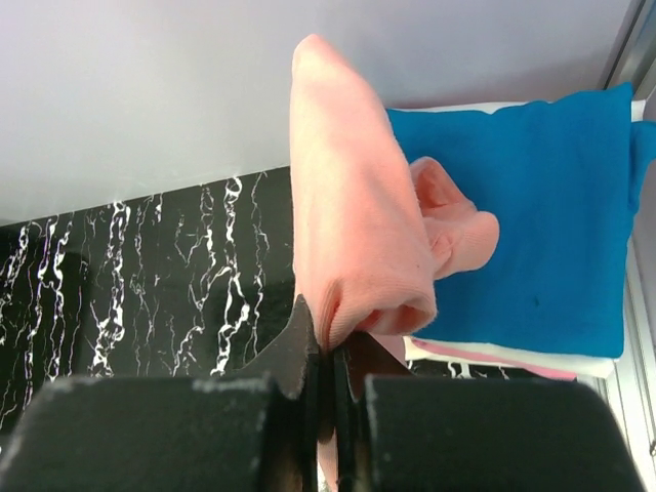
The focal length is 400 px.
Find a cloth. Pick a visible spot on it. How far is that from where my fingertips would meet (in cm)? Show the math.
Where the fingertips would meet: pixel (327, 302), depth ≈ 14.9 cm
Cloth: pixel (557, 168), depth ≈ 29.2 cm
Forward = object depth - fingertip depth = 29.2 - 14.9 = 14.3 cm
Right of the fingertips ≈ 16.7 cm
Down from the fingertips ≈ -7.9 cm
Total distance = √(forward² + right² + down²) = √(14.3² + 16.7² + (-7.9)²) = 23.4 cm
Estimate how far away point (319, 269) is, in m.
0.113
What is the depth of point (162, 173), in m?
0.534
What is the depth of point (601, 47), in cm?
30.6
